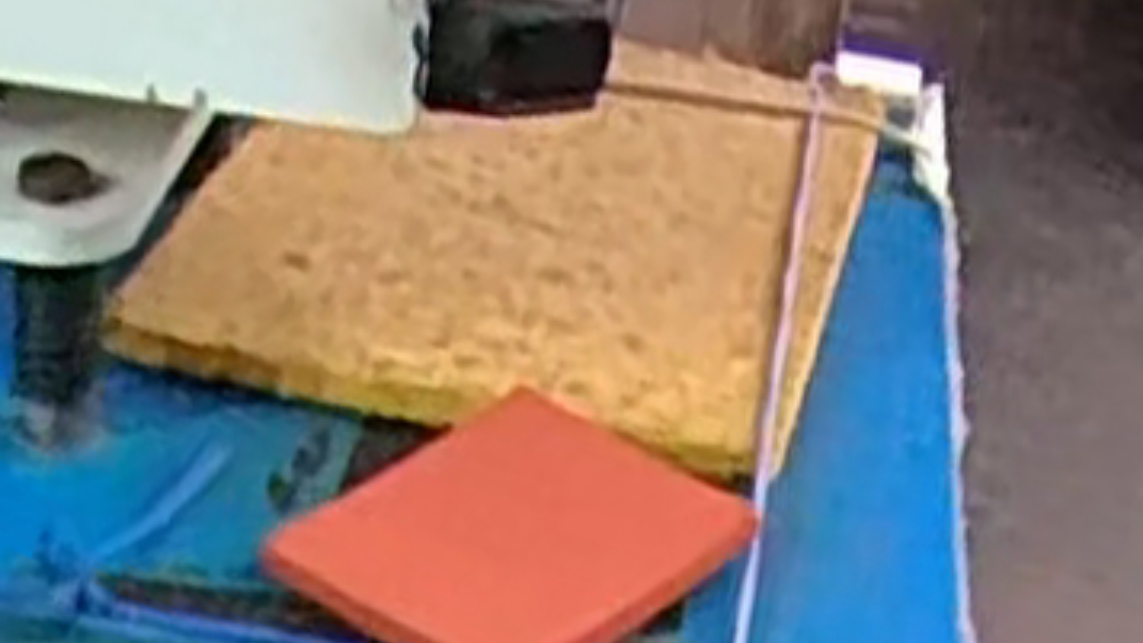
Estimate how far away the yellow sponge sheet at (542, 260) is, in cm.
68.3
